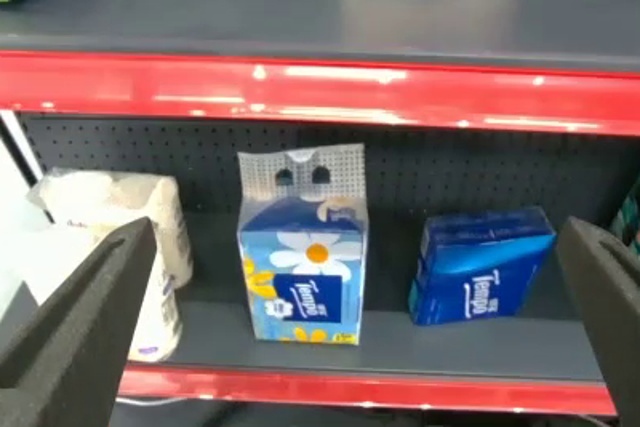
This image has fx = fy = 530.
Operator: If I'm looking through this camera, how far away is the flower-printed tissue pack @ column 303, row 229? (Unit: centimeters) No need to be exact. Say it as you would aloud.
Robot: Fifty-four centimetres
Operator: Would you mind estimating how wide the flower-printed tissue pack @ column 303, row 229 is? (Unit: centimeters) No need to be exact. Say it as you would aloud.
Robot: Thirteen centimetres
